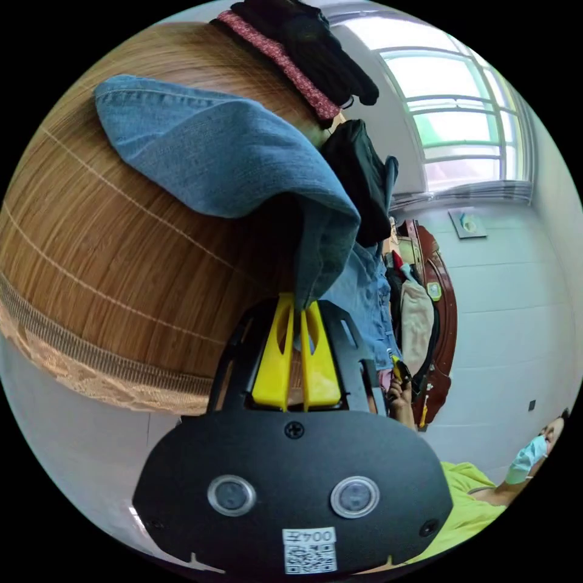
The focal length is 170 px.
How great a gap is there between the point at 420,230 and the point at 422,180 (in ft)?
2.975

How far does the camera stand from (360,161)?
32.8 cm

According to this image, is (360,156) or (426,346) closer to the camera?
(360,156)

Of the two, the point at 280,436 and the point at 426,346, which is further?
the point at 426,346

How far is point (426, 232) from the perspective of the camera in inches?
88.41

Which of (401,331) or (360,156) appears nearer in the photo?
(360,156)

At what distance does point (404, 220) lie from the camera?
2.574 metres

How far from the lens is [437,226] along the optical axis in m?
2.211

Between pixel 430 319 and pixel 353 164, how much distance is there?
3.868 ft

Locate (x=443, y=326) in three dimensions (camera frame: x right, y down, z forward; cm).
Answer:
(193.2, 38.3, 166.5)

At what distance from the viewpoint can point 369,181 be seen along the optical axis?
38.4 centimetres

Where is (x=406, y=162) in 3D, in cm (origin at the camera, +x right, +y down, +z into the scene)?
(178.9, -210.1, 182.3)

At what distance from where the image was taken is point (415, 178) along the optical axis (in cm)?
202.5

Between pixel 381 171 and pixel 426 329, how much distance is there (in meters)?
1.045

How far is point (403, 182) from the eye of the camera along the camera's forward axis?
217.0 cm

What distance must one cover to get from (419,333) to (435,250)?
6.565 ft

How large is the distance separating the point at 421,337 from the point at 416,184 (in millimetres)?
2793

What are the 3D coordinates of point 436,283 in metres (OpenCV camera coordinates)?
(2.004, -0.182, 1.876)

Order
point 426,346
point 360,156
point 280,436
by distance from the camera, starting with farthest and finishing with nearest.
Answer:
point 426,346 > point 360,156 > point 280,436

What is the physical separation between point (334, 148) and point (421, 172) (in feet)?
10.045

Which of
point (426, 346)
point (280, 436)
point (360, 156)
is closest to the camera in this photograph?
point (280, 436)

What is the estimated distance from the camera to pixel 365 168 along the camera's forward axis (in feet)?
1.210

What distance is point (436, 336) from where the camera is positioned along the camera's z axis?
1025mm
